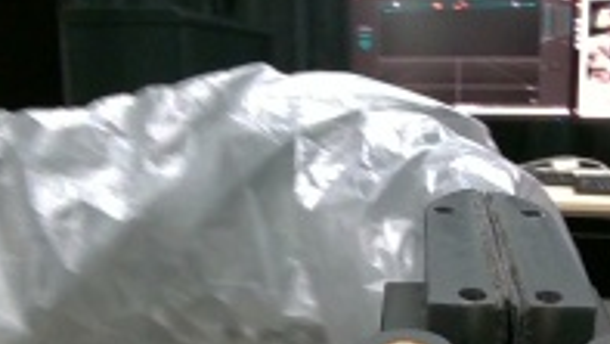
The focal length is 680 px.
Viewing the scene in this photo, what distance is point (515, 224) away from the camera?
0.334ft

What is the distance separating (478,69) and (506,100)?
11.3 cm

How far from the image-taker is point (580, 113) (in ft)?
5.67

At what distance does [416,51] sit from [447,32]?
9.8 cm

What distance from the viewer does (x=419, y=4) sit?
1828 millimetres

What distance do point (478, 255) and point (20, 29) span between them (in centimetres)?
155.8

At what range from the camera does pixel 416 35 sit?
6.031 ft

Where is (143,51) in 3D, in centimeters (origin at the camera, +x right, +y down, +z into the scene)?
(-35.6, -27.4, 163.3)

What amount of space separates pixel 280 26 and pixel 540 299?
2222 millimetres

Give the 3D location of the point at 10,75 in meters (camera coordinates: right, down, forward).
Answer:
(-0.592, -0.195, 1.515)

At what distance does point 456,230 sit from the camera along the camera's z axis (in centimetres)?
10.2

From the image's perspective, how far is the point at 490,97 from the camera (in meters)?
1.79

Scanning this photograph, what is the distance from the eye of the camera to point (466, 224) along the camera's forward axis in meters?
0.10

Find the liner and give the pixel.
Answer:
[122, 233]

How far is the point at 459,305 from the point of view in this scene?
7.7 cm
